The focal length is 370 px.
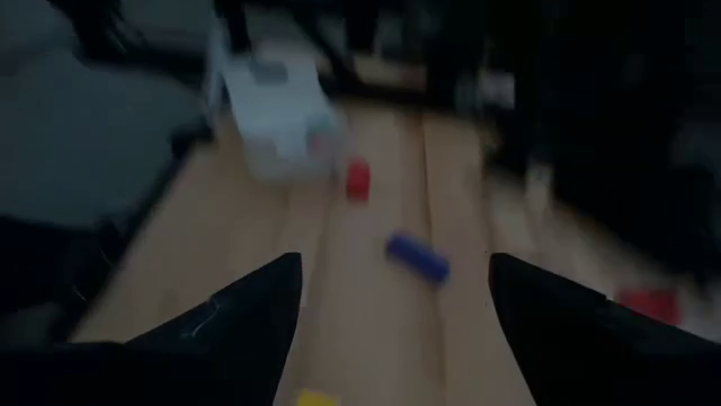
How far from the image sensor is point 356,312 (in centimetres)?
36.7

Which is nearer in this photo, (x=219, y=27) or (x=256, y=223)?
(x=256, y=223)

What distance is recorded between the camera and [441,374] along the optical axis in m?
0.334

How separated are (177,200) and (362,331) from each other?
272 mm

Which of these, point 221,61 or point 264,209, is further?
point 221,61

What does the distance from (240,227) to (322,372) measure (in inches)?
7.56

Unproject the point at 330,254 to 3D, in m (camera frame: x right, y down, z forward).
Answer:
(-0.037, 0.057, 0.414)

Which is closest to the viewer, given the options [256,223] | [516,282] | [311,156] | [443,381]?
[516,282]

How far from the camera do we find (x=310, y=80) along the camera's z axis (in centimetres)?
56.8

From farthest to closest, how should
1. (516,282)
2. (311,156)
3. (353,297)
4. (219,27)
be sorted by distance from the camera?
(219,27), (311,156), (353,297), (516,282)

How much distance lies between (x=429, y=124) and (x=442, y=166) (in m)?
0.112

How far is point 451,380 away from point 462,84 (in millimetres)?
498

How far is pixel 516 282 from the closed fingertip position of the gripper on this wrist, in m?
0.033

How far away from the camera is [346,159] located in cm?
53.7

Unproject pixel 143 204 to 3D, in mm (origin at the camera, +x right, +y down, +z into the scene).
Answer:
(-259, 1, 429)

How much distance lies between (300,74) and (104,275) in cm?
38.3

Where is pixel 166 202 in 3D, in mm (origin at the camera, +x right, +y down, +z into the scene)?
(-237, -2, 437)

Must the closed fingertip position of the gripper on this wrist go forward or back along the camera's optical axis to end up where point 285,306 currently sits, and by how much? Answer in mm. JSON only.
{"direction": "back", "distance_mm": 19}

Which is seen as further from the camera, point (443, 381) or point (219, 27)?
point (219, 27)

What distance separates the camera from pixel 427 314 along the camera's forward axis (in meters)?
0.376

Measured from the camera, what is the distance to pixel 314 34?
1.932 feet

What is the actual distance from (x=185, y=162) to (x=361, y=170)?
236mm

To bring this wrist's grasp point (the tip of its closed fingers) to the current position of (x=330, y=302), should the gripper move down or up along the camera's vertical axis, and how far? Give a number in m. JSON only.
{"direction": "down", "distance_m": 0.081}

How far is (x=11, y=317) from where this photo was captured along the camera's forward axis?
300mm

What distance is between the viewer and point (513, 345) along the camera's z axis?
0.306 feet

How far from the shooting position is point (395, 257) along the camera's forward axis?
0.421m

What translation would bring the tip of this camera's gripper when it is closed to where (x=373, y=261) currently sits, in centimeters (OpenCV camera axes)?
(0.0, 4.6, 30.6)
